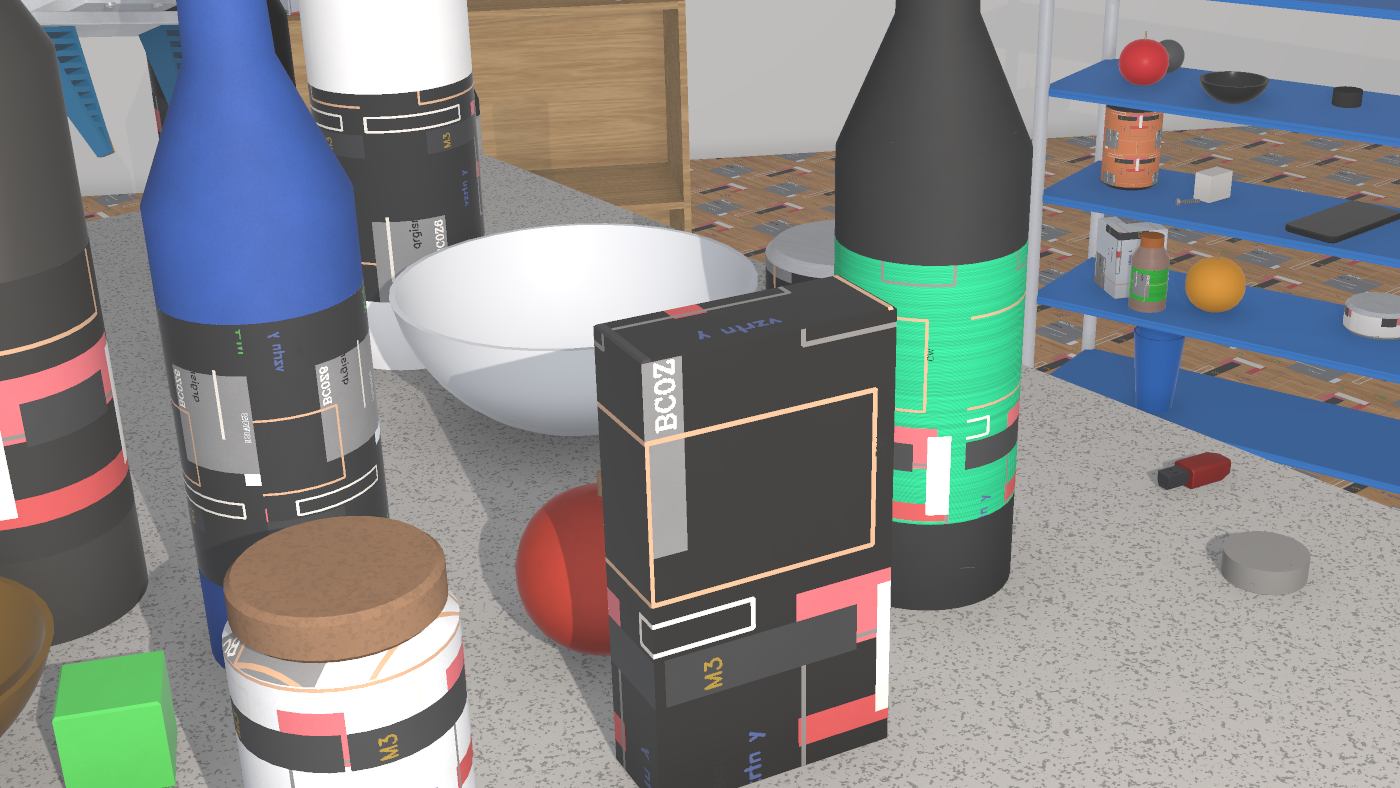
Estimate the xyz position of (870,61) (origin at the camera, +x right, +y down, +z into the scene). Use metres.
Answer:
(0.390, -0.761, 3.971)

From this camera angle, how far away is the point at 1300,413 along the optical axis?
7.546ft

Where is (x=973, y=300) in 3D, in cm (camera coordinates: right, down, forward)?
(10.4, -3.6, 65.9)

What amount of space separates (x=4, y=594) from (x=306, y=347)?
6.46 inches

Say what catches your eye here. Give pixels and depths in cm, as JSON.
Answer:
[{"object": "cube", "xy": [116, 723], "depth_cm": 59.9}, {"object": "box", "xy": [748, 530], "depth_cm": 56.8}]

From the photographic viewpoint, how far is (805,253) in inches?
31.07

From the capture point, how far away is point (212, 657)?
2.275ft

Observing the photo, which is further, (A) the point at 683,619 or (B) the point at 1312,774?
(B) the point at 1312,774

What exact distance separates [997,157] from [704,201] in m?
3.09

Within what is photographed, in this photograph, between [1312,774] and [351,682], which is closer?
[351,682]

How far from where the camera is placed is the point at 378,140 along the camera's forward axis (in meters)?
0.91

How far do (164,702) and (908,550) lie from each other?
29.2 centimetres

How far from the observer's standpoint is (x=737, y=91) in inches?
155.86

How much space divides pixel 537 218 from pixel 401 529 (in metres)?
0.69

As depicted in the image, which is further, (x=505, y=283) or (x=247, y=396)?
(x=505, y=283)

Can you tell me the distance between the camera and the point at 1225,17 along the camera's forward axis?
13.248 feet

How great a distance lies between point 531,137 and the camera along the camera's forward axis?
2.82 meters

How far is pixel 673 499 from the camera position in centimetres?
54.9
